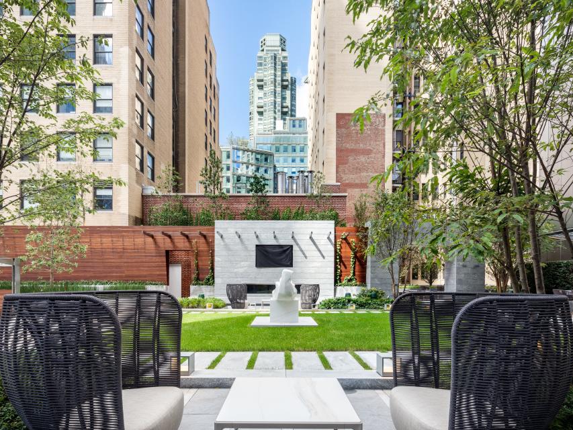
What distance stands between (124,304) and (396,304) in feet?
8.35

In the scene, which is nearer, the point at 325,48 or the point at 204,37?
the point at 325,48

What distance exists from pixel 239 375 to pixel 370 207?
18.8 meters

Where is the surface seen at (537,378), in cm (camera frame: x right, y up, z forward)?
(158, -103, 237)

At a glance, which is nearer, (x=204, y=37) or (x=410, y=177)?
(x=410, y=177)

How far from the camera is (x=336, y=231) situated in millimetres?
19336

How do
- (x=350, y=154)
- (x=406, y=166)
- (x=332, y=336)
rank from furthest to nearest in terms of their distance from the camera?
(x=350, y=154)
(x=332, y=336)
(x=406, y=166)

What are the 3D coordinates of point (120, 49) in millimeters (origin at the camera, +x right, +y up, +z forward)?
(-8827, 8796, 19552)

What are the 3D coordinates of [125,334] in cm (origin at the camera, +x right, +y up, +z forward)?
(-149, -111, 340)

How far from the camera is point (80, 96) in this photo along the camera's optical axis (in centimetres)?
516

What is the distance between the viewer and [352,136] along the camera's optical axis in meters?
26.6

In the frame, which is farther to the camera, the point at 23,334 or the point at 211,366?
the point at 211,366

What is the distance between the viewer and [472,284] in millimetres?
12080

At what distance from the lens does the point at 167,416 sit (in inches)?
109

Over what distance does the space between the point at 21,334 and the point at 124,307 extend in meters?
1.09

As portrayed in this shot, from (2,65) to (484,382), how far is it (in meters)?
5.91

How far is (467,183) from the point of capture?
430 centimetres

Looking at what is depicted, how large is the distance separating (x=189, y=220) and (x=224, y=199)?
227 cm

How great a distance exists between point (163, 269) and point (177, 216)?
309 cm

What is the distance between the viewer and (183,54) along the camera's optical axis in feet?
101

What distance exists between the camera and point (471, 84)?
125 inches

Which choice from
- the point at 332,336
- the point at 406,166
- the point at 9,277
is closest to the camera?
the point at 406,166

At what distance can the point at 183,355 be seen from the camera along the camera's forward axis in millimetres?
5082
